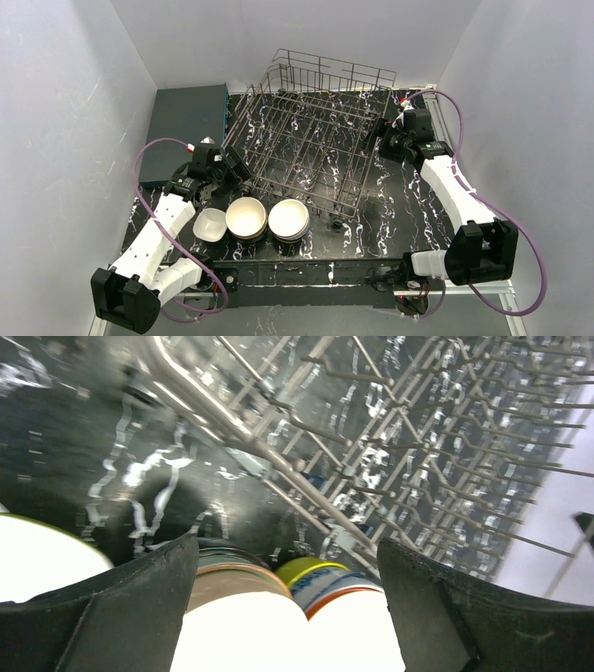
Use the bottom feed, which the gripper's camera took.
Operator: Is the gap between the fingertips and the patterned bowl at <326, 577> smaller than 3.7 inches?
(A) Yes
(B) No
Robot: (B) No
